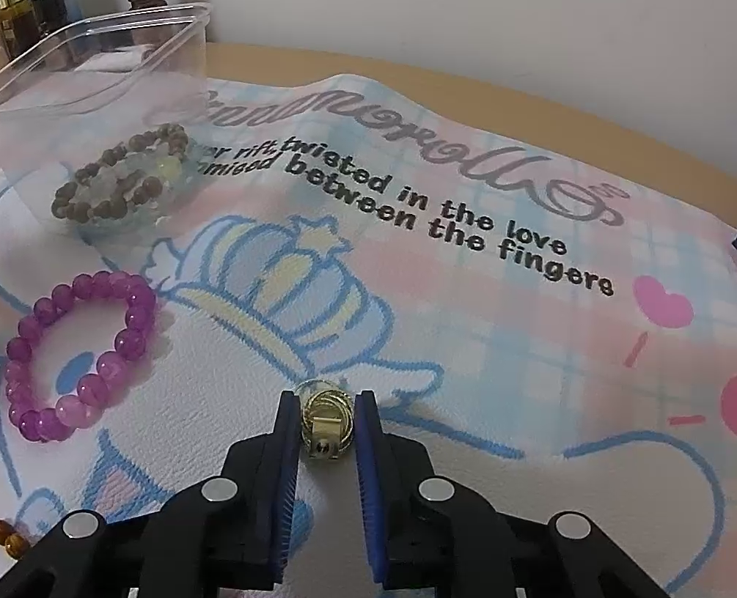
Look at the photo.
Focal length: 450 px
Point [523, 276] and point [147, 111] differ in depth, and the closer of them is point [147, 111].
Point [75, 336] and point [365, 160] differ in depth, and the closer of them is point [75, 336].
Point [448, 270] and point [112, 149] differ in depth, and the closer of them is point [112, 149].
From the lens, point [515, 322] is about 6.2 inches away.
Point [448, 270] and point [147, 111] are 5.0 inches apart.
